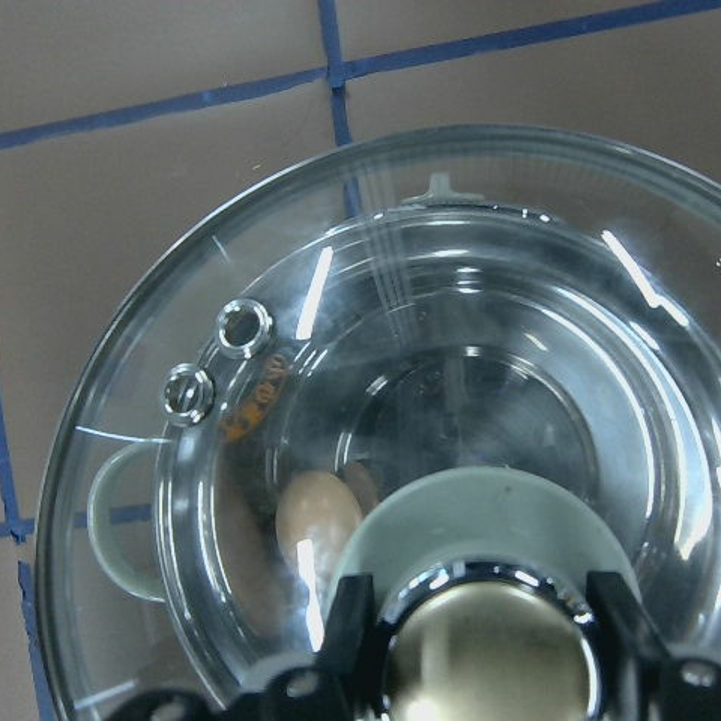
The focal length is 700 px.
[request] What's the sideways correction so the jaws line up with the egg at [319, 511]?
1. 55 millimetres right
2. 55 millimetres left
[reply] 2.
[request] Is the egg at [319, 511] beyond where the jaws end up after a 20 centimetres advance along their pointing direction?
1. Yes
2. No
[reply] 2.
